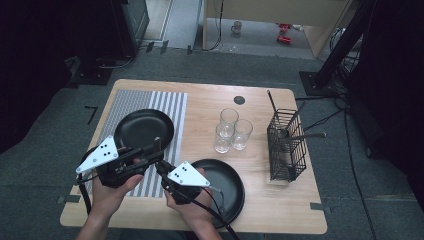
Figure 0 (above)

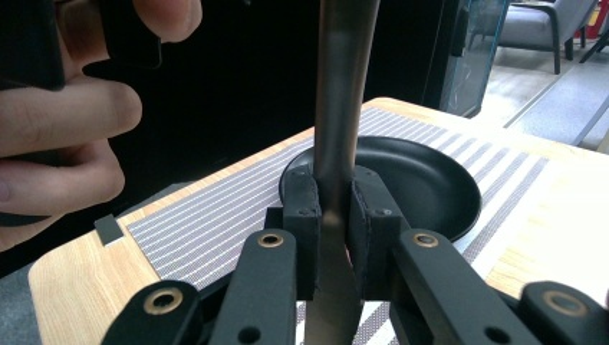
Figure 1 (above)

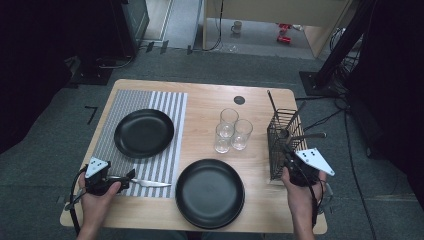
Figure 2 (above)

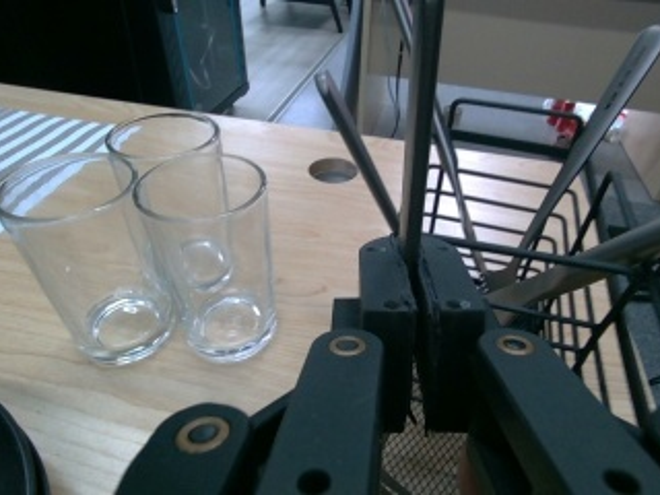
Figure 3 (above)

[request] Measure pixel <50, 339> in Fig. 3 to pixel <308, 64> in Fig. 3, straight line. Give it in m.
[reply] 2.599 m
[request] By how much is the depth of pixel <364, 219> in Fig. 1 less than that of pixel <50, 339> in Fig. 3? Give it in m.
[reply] 0.215 m
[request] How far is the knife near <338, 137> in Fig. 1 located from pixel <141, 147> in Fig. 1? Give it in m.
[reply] 1.073 m
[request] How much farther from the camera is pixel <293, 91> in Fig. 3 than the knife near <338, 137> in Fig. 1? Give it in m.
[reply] 2.239 m
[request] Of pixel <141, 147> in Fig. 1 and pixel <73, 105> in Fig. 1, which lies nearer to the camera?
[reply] pixel <73, 105> in Fig. 1
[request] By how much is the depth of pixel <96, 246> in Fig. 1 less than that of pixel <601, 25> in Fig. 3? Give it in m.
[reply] 0.986 m
